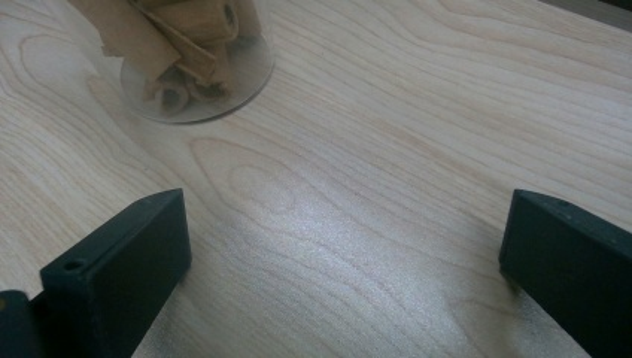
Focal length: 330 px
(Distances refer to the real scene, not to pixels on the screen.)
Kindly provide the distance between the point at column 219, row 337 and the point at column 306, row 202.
I get 4.6 centimeters.
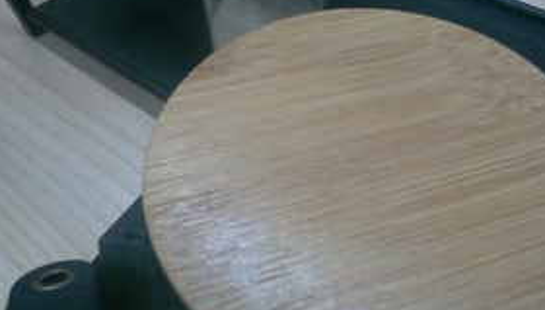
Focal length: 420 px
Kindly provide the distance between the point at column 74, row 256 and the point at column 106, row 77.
I get 11.7 centimeters.
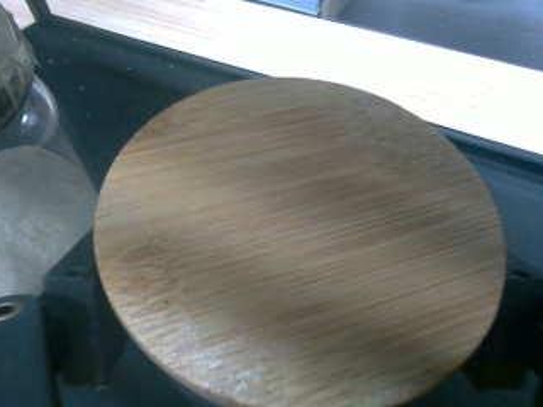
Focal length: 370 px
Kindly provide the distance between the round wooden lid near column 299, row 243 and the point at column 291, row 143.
I get 2.0 centimeters.
